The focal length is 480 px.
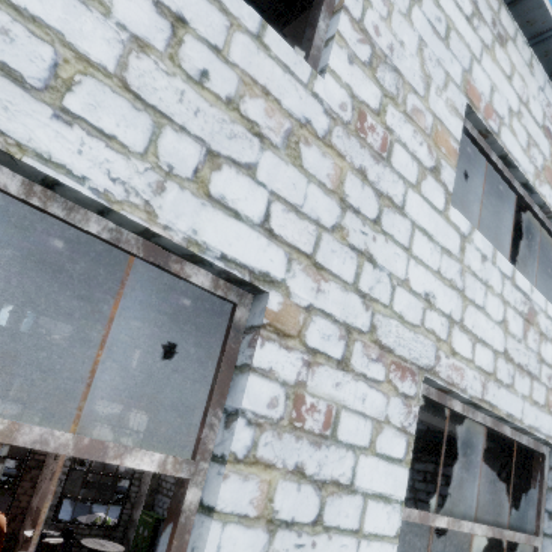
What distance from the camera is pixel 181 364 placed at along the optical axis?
72.3 feet

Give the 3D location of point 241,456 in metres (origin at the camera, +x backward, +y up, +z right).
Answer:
(-2.41, -0.95, -0.18)

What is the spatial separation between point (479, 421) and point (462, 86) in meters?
3.02

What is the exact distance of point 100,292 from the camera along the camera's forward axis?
1905 centimetres

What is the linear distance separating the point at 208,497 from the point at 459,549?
34.4 ft

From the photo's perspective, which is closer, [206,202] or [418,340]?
[206,202]

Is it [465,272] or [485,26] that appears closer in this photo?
[465,272]

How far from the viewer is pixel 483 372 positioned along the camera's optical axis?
420cm

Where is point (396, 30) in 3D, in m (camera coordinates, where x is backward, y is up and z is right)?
(-3.87, 1.82, 0.90)

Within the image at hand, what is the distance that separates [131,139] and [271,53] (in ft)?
3.72

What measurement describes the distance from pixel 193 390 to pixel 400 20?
1920cm

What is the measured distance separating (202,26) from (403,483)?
3.09m

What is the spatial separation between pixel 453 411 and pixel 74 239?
11.0 ft

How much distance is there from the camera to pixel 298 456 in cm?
266

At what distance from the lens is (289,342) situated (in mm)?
2737

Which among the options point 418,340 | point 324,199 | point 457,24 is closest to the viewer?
point 324,199

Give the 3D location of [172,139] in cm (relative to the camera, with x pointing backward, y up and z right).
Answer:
(-241, 65, -51)

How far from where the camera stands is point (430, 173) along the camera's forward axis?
3.97m

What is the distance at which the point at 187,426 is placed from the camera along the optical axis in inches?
799

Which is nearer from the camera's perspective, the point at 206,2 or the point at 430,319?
the point at 206,2

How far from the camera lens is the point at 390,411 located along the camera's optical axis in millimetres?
3267

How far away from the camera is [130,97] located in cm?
229

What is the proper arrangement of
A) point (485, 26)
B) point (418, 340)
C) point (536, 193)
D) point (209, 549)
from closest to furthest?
point (209, 549)
point (418, 340)
point (485, 26)
point (536, 193)
